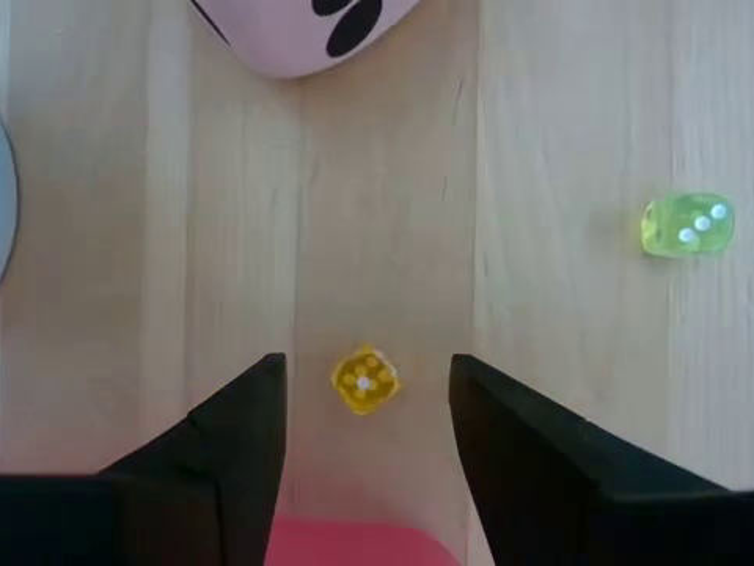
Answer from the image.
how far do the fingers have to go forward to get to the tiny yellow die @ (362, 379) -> About 1.7 cm.
